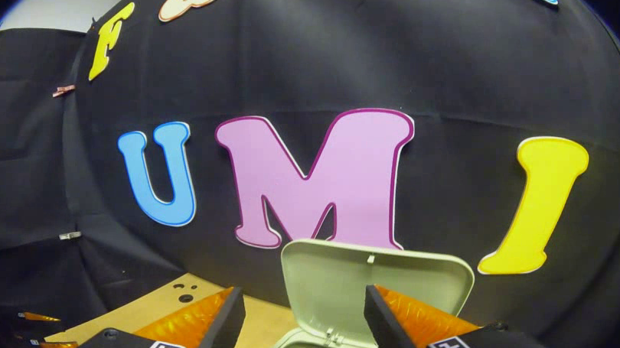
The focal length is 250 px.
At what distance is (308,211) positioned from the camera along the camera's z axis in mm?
426

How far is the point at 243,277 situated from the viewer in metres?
0.61

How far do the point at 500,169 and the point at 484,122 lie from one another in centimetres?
8.1

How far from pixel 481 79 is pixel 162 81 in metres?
0.64

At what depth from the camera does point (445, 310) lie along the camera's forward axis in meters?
0.17

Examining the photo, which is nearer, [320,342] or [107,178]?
[320,342]

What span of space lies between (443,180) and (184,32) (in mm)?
620

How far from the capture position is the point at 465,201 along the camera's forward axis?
0.32m

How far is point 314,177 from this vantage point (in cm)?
40.2

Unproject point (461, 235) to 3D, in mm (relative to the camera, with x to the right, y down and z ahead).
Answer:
(247, 109, 334)

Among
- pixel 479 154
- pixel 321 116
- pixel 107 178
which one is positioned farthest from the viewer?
pixel 107 178

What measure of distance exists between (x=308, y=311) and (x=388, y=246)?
19.6 cm

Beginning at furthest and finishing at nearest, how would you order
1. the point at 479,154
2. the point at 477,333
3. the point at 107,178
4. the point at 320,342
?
the point at 107,178 > the point at 479,154 > the point at 320,342 > the point at 477,333

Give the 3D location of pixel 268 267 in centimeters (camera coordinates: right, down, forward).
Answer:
(-9.8, 25.1, 54.1)

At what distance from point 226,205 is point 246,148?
15.9 cm

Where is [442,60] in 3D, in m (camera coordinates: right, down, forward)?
(0.188, -0.185, 0.278)

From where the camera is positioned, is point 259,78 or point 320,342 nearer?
point 320,342

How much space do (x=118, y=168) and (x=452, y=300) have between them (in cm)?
88.6

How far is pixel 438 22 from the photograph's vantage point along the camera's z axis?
10.16 inches

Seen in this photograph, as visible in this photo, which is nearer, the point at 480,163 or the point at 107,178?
the point at 480,163

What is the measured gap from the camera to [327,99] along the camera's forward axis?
0.36 meters

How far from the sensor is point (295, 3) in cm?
33.2

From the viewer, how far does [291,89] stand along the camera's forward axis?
0.38 meters
